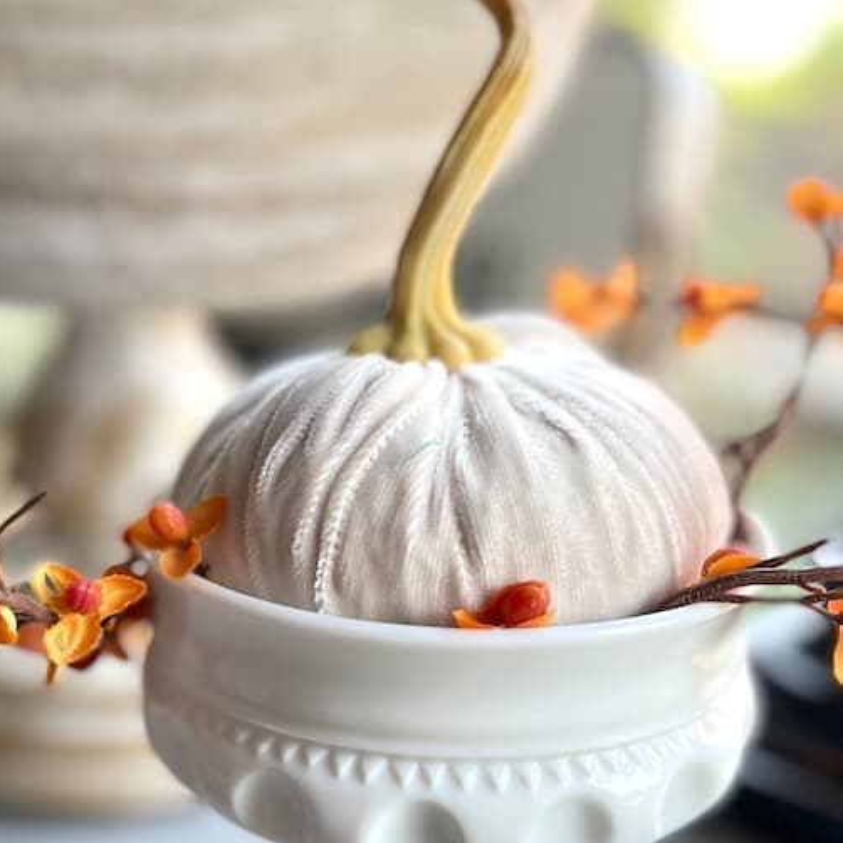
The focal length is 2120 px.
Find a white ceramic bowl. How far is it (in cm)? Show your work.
Pixel: (449, 729)
Endpoints: (146, 714), (746, 739)
Apparent size = sqrt((746 - 146)**2 + (739 - 714)**2) = 601 px
True size ~ 11.1 cm
Distance = focal length * true size / apparent size = 2120 * 11.1 / 601 = 39.2 cm
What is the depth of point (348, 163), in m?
0.542
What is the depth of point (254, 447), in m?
0.403
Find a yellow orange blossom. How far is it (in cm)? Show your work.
Pixel: (81, 610)
Endpoints: (47, 680), (113, 570)
Apparent size = sqrt((113 - 47)**2 + (680 - 570)**2) = 128 px
True size ~ 2.4 cm
Distance = focal length * true size / apparent size = 2120 * 2.4 / 128 = 39.8 cm
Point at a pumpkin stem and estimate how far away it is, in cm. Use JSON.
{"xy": [454, 207], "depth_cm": 41.5}
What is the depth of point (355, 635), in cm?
37.9
